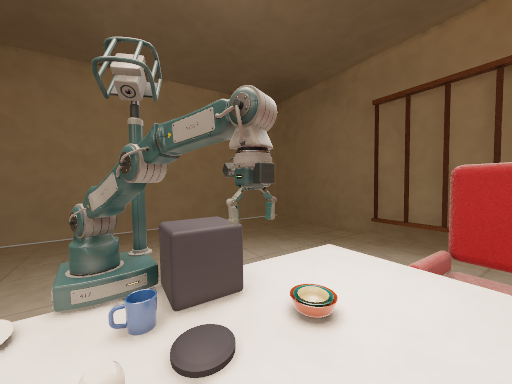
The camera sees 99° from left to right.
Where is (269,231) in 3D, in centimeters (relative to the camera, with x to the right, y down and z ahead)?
(30.7, 89.7, 497.8)

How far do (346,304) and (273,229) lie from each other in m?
4.54

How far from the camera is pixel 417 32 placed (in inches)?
150.99

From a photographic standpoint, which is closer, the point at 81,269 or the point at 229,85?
the point at 81,269

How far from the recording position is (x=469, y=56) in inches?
131.04

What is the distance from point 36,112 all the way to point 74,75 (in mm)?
1044

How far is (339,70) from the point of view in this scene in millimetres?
5120

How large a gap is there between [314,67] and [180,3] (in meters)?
3.02

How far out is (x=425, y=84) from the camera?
3.58 meters

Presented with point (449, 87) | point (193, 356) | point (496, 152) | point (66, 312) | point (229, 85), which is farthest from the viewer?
point (229, 85)

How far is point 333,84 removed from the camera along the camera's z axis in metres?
5.39

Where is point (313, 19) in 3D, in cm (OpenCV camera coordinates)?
(91.6, -274.7, 349.1)

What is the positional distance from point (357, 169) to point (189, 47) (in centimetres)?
427.0

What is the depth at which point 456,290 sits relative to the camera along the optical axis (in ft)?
2.46

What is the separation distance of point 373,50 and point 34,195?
23.780 feet

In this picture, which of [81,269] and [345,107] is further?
[345,107]

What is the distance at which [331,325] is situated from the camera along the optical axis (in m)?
0.58

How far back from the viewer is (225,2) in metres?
3.14

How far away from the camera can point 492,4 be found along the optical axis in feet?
10.20

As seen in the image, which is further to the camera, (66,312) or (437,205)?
(437,205)

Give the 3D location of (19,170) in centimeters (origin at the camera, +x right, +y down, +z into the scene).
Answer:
(-448.4, -40.8, 415.6)

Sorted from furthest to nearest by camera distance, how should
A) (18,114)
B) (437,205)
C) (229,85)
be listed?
(229,85), (18,114), (437,205)

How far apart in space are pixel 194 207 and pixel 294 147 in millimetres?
3418
